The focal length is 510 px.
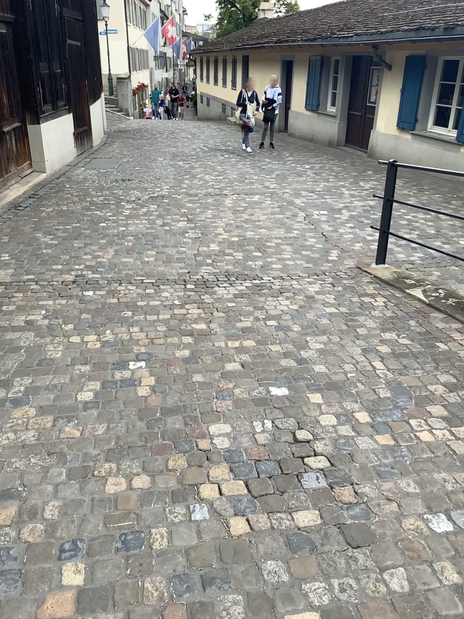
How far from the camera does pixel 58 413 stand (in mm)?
2527

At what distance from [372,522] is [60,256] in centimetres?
399

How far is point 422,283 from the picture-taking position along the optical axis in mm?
4535

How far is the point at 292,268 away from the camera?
16.0ft

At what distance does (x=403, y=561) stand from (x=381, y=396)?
3.58ft

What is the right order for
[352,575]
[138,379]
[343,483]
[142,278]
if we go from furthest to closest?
[142,278] > [138,379] > [343,483] > [352,575]

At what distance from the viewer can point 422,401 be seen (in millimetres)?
2674

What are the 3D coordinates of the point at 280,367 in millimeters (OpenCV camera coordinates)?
(290, 381, 3020)

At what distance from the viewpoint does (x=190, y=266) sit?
4848mm

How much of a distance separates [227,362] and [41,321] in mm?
1396

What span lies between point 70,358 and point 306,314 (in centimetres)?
170

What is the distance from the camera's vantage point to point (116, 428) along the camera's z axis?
242cm

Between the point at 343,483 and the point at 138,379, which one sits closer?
the point at 343,483

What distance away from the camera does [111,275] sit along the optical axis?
4508 millimetres

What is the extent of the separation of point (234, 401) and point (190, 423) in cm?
30

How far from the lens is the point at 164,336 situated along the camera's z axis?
3.39m

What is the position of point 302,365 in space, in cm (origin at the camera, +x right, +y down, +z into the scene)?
(42, 37, 305)

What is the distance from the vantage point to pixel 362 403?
2.65m

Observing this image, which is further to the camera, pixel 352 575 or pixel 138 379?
pixel 138 379

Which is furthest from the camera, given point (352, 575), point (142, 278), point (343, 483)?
point (142, 278)

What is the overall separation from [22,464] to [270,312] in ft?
6.98

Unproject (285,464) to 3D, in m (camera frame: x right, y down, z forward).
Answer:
(0.23, 0.69, 2.19)
